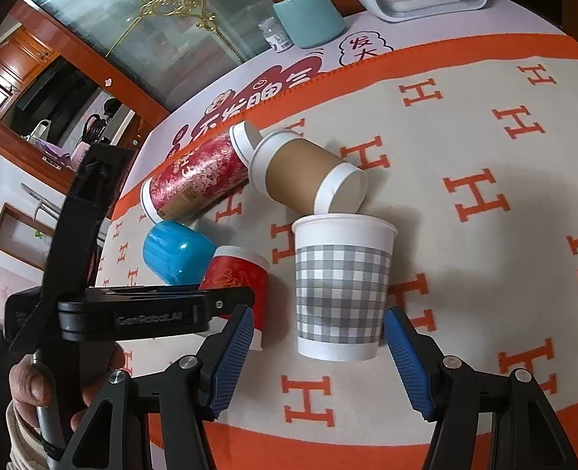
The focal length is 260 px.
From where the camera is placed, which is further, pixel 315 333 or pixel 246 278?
pixel 246 278

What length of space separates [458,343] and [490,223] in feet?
0.316

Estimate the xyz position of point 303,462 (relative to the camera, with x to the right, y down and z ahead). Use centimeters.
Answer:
(0.5, 19.3, 15.8)

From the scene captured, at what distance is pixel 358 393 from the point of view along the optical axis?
164 millimetres

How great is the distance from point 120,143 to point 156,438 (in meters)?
1.735

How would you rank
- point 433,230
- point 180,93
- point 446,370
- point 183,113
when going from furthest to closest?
point 180,93
point 183,113
point 433,230
point 446,370

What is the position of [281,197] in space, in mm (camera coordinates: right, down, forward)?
(-6, -32, 221)

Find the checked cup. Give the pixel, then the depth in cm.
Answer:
[342, 286], 14.3 cm

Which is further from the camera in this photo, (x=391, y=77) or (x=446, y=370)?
(x=391, y=77)

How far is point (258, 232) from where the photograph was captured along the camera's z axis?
0.926 ft

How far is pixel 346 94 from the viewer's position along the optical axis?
0.302 meters

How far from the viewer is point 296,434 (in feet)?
0.567

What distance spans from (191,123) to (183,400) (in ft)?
2.060

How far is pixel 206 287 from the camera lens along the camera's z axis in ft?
0.697

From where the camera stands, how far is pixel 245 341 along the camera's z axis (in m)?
0.110

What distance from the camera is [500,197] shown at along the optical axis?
0.518 feet

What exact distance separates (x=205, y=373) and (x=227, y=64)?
31.64 inches

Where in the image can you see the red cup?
(239,278)

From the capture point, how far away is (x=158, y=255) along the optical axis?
0.899 feet

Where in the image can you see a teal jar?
(308, 12)
